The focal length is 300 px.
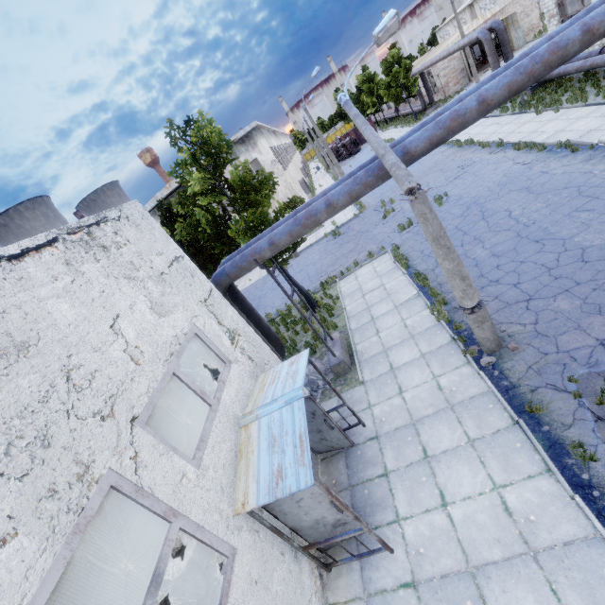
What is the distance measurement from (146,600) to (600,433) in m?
7.47

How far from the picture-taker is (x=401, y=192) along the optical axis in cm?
2202

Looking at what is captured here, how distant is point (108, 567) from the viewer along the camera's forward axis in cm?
988

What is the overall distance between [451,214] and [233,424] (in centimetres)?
1426

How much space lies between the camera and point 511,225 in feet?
37.8

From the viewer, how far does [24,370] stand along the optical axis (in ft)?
11.5

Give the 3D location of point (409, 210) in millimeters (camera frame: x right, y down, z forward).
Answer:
(6562, -5637, 18500)

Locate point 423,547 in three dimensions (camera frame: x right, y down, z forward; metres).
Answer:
(2.26, 4.59, 5.66)

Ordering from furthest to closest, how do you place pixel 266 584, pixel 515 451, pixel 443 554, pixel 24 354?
pixel 515 451, pixel 443 554, pixel 266 584, pixel 24 354

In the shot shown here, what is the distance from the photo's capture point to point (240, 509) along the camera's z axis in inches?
194

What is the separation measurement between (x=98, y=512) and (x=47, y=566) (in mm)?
8606

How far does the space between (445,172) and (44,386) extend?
22.6 metres

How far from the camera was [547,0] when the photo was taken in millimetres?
21625

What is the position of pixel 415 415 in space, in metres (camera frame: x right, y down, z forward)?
(2.92, 2.92, 7.82)

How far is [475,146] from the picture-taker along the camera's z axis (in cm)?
2044

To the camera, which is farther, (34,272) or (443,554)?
(443,554)

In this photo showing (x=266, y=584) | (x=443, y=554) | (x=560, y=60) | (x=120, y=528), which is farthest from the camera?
(x=120, y=528)

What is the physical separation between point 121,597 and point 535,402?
12.2 meters

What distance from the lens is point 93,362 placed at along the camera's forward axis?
14.0 feet

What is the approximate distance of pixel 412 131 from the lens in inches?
318

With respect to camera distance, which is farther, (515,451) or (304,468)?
(515,451)

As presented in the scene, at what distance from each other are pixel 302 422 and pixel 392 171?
5.79 meters

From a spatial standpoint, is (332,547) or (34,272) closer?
(34,272)
